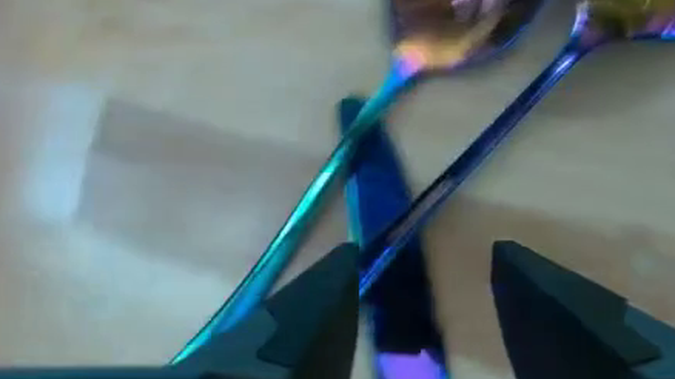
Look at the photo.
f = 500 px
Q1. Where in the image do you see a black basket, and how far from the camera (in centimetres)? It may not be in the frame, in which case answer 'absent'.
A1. absent

Q2. Give the pixel coordinates of a blue handle. It may not be in the frame, in which case answer 'absent'.
A2. [392, 248]

